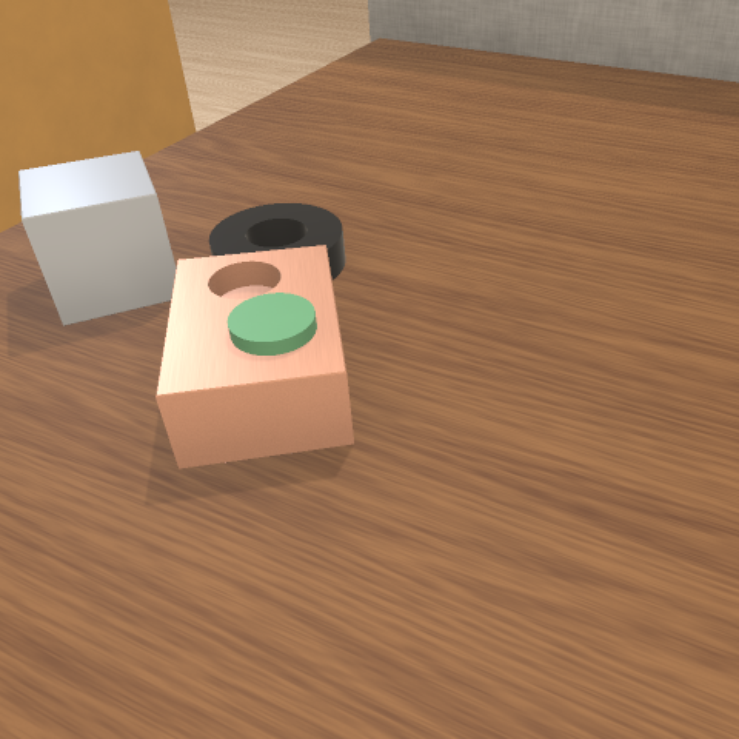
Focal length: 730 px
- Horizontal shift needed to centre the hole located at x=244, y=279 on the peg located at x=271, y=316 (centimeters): 4.2
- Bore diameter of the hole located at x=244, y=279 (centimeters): 3.1
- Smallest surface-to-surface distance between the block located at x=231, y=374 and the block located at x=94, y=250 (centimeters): 2.7
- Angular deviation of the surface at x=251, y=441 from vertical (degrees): 0
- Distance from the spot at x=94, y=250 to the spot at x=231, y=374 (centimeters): 12.6
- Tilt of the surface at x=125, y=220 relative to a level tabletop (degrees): 90
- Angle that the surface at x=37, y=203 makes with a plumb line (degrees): 90
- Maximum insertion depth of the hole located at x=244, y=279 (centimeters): 1.3
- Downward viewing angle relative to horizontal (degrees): 38
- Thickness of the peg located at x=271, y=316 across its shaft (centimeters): 3.4
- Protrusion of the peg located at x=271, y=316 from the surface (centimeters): 0.6
